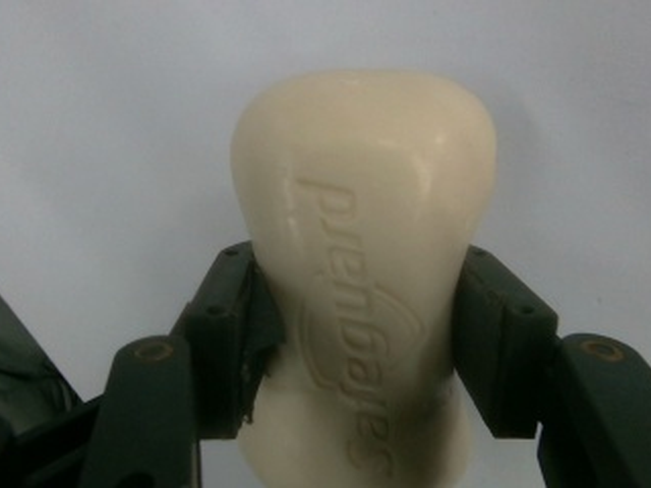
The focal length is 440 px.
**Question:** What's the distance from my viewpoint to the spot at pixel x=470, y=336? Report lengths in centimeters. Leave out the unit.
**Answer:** 7.8

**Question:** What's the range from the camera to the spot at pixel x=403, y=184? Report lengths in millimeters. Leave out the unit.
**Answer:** 71

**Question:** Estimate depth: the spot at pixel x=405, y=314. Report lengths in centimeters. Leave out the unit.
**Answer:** 7.4

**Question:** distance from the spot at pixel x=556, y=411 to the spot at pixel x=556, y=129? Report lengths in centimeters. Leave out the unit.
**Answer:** 7.6

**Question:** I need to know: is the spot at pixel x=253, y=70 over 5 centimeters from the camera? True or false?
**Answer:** True

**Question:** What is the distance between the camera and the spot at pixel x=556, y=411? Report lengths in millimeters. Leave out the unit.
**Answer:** 66

